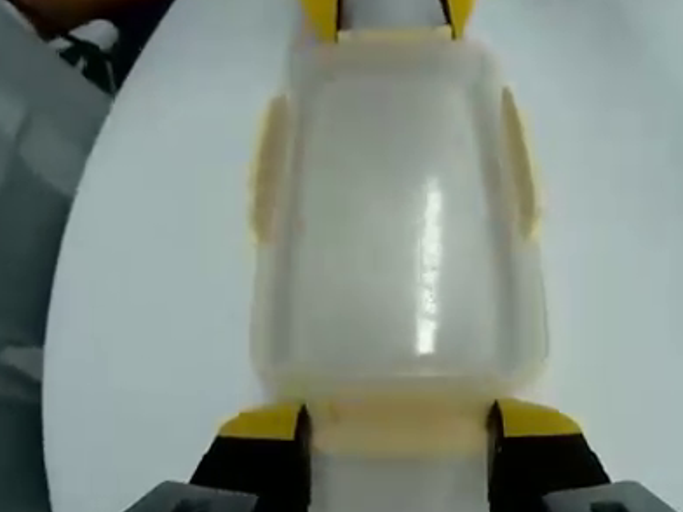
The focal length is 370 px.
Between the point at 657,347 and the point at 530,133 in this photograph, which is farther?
the point at 530,133

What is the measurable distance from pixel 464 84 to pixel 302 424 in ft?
0.580

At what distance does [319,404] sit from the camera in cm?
12.1

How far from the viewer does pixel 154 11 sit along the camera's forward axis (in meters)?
0.509

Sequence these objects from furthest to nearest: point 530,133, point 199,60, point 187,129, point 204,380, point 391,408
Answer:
point 199,60, point 187,129, point 530,133, point 204,380, point 391,408

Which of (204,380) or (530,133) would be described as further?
(530,133)

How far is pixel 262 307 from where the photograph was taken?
152 millimetres

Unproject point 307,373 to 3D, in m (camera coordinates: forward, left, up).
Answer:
(0.131, 0.013, -0.043)

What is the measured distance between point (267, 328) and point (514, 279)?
0.101 metres

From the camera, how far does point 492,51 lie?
0.648 feet

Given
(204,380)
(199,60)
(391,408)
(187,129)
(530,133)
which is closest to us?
(391,408)

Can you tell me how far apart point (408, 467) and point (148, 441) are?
12.0 centimetres

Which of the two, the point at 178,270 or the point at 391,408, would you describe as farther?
the point at 178,270

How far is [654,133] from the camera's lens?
166 millimetres

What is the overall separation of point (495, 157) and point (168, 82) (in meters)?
0.219

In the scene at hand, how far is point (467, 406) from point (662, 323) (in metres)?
0.119

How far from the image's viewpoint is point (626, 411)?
0.399 ft

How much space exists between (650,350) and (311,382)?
158mm

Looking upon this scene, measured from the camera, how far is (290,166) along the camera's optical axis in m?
0.165

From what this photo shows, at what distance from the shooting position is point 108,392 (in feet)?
0.505

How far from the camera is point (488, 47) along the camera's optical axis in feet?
0.653

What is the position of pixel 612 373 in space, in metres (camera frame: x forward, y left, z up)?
(0.129, -0.120, -0.057)

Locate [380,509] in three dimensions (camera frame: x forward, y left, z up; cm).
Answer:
(12.6, -1.2, -10.5)
